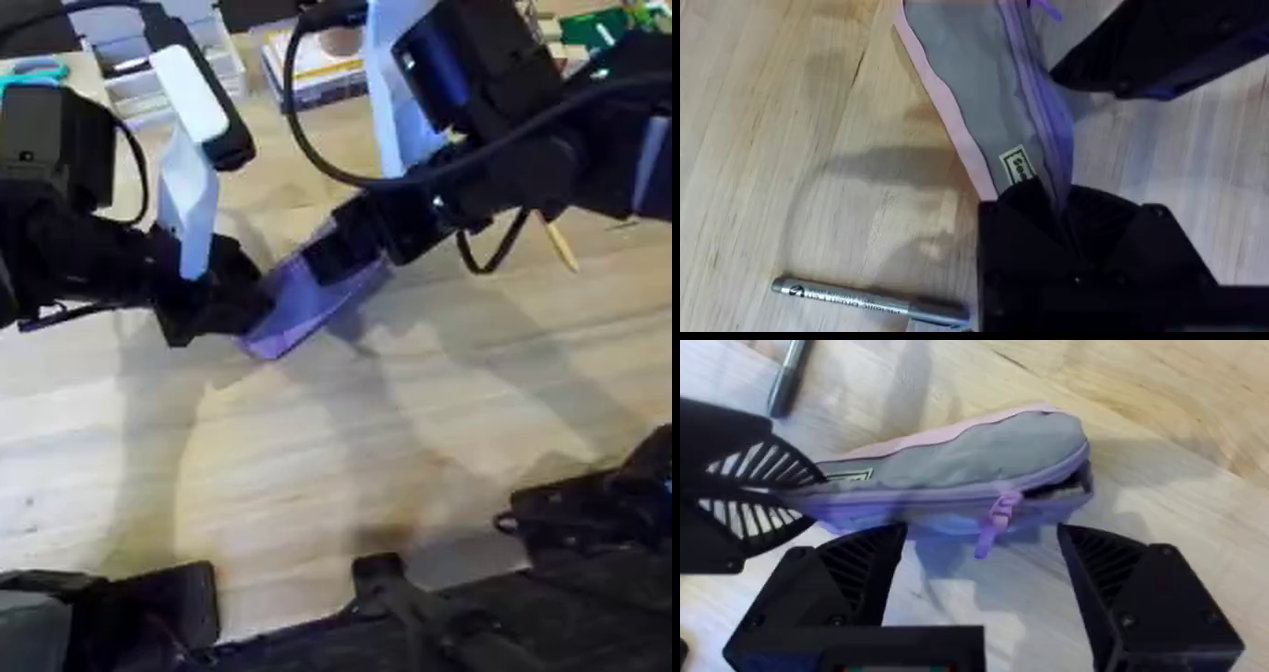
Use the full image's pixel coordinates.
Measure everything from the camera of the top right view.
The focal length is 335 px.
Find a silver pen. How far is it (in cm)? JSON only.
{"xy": [869, 302], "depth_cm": 24.2}
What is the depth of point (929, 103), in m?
0.27
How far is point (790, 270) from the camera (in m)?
0.25
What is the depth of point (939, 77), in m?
0.24
